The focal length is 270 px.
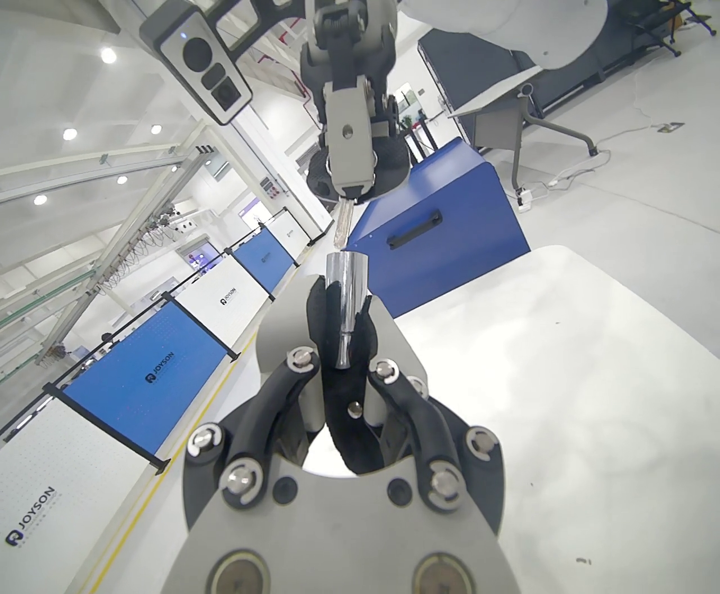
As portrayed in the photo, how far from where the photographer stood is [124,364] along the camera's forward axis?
9.323 ft

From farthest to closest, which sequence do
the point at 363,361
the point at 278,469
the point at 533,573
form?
1. the point at 533,573
2. the point at 363,361
3. the point at 278,469

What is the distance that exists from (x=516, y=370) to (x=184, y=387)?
11.826 ft

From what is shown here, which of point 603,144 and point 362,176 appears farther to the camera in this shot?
point 603,144

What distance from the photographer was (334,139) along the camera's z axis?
13.3 cm

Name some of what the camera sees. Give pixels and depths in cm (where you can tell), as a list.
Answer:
- lock [346,282]: 12.2 cm
- blue cabinet [450,235]: 63.7 cm
- key [341,224]

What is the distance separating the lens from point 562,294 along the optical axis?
44.2cm

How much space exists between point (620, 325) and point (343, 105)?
448mm

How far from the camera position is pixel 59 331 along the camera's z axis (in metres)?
4.397

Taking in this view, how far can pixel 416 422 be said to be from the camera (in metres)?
0.073

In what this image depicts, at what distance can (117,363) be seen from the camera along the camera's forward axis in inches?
110.37

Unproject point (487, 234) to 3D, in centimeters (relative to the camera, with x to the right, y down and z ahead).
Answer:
(33.3, -15.7, 61.6)

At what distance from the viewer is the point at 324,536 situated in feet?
0.172

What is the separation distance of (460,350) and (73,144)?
5876mm

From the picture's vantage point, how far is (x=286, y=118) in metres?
6.110

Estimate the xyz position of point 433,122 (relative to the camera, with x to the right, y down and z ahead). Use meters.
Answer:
(1.638, -3.289, 4.786)

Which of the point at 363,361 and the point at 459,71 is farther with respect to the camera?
the point at 459,71

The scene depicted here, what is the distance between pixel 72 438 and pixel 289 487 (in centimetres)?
379.9
